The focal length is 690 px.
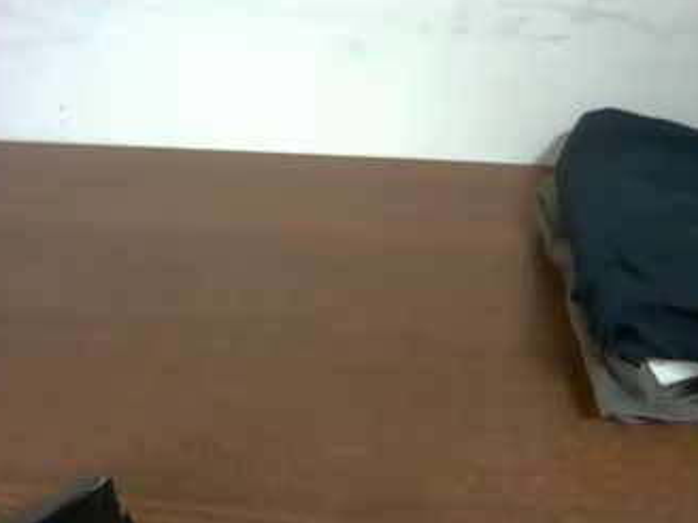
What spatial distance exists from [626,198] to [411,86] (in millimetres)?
239

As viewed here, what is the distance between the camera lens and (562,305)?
16.68 inches

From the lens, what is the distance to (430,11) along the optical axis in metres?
0.554

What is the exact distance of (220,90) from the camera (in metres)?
0.622

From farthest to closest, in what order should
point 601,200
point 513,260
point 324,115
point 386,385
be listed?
point 324,115 > point 513,260 > point 601,200 > point 386,385

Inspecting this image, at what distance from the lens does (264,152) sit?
644 mm

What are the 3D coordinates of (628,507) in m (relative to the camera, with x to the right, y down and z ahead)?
(0.124, 0.109, 0.290)

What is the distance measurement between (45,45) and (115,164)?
11.7 centimetres

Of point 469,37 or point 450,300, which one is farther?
point 469,37

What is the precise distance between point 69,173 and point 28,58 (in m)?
0.111

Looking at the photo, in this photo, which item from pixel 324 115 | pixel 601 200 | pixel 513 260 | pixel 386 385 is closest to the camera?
pixel 386 385

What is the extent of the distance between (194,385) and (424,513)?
14.5cm

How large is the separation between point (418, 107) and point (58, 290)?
0.317 m

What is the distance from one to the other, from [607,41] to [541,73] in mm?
59

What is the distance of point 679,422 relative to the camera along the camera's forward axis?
1.079 ft

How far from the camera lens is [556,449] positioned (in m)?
0.321

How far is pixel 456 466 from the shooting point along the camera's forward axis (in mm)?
317

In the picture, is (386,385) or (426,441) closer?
(426,441)

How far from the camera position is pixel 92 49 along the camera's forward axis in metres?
0.622

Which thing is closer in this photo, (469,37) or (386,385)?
(386,385)

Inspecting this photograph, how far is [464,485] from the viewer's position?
308 millimetres

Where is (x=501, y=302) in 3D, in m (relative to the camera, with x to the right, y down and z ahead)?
(0.097, 0.026, 0.429)

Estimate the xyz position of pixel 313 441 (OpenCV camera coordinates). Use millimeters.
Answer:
(-15, 87, 338)
